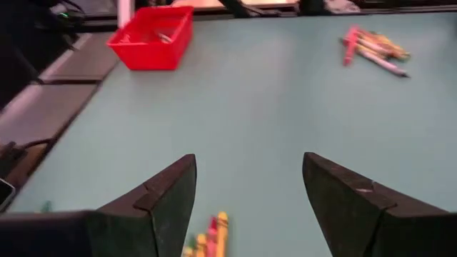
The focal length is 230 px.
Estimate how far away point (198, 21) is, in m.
0.529
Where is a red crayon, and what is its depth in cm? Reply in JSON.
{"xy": [211, 242], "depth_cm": 19.7}
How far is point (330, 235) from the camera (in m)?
0.083
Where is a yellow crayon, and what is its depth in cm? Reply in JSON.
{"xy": [223, 218], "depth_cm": 21.1}
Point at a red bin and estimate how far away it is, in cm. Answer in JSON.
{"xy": [153, 45], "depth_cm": 35.8}
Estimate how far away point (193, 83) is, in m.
0.367
